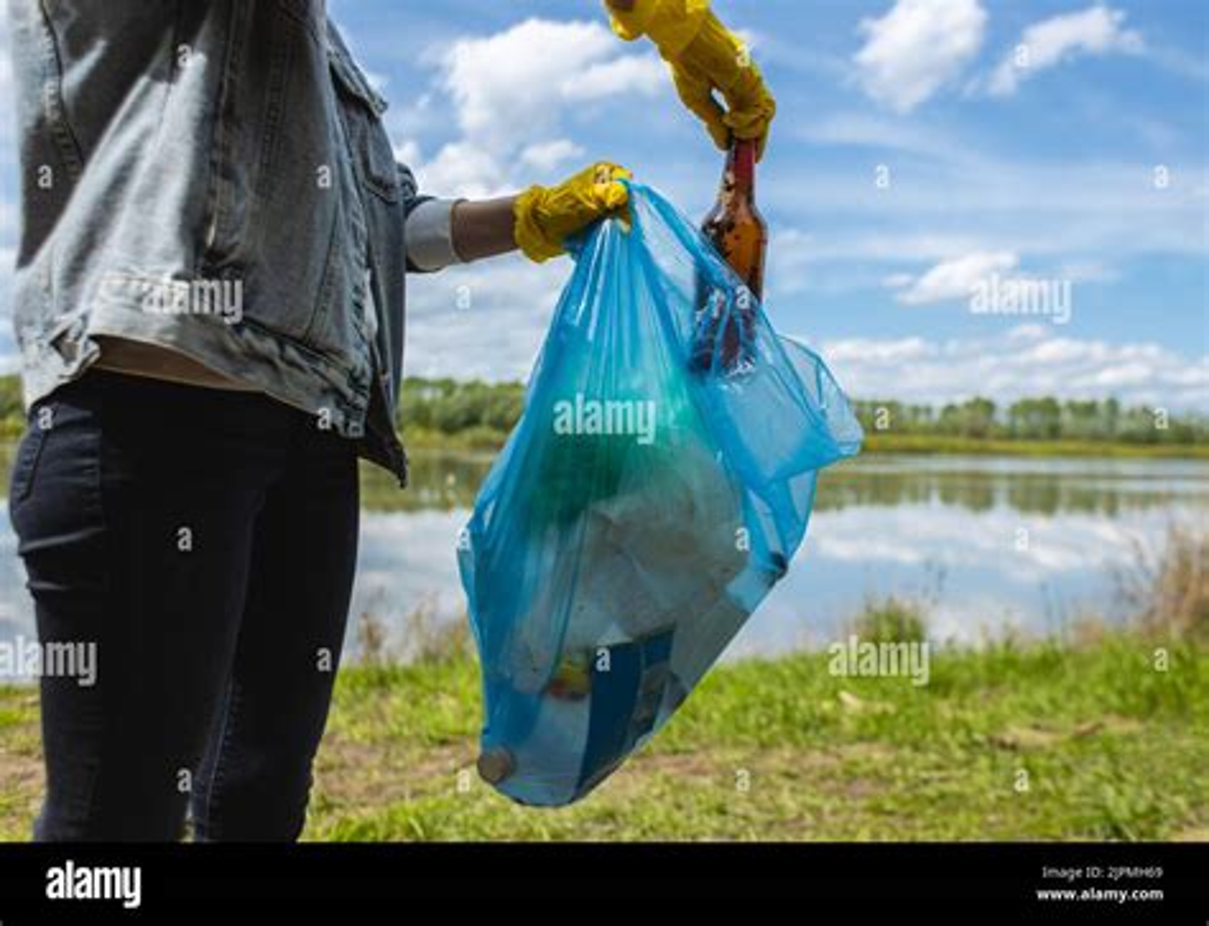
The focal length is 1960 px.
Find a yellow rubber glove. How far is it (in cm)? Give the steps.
Location: (567, 207)
Edge pixels: (516, 241), (628, 172)
Apparent size = √((628 - 516)² + (241 - 172)²) = 132 px
Physical size ≈ 12.9 cm
Depth = focal length × physical size / apparent size = 1960 × 12.9 / 132 = 191.5 cm
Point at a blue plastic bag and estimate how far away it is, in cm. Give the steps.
Location: (638, 501)
Edge pixels: (536, 802), (710, 246)
Apparent size = √((710 - 536)² + (802 - 246)²) = 583 px
Physical size ≈ 55.0 cm
Depth = focal length × physical size / apparent size = 1960 × 55.0 / 583 = 184.9 cm
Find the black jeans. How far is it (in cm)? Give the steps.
Location: (184, 605)
Edge pixels: (179, 386), (200, 835)
Apparent size = √((200 - 179)² + (835 - 386)²) = 449 px
Physical size ≈ 36.2 cm
Depth = focal length × physical size / apparent size = 1960 × 36.2 / 449 = 158.0 cm
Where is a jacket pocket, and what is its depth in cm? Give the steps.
Location: (363, 126)
Edge pixels: (335, 47), (388, 200)
Apparent size = √((388 - 335)² + (200 - 47)²) = 162 px
Physical size ≈ 15.4 cm
Depth = focal length × physical size / apparent size = 1960 × 15.4 / 162 = 186.3 cm
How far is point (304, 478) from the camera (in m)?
1.735
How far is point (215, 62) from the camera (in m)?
1.601
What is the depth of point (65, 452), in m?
1.550
